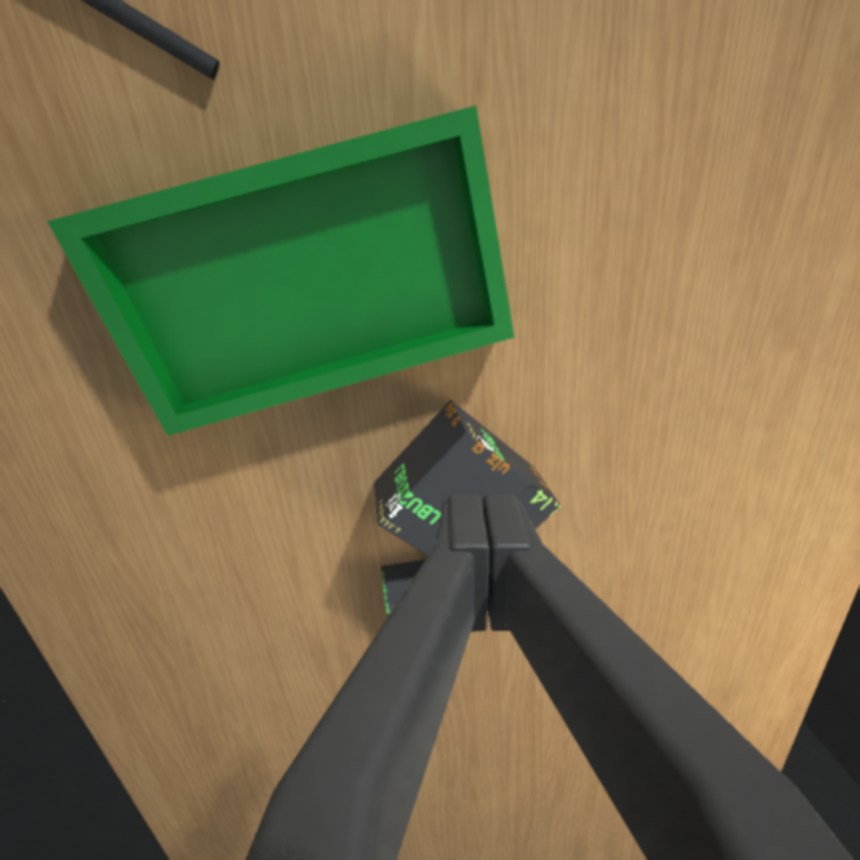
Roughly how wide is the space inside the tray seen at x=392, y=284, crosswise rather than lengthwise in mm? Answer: 70
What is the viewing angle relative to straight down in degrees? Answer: 27
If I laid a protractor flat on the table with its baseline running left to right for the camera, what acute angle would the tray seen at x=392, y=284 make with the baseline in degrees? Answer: 14
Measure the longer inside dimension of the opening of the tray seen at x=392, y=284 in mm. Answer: 136
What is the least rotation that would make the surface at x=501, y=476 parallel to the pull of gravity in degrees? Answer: 90
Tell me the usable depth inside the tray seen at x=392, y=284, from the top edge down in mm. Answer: 12
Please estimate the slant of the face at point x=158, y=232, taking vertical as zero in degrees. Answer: 90
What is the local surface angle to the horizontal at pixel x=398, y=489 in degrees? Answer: 90
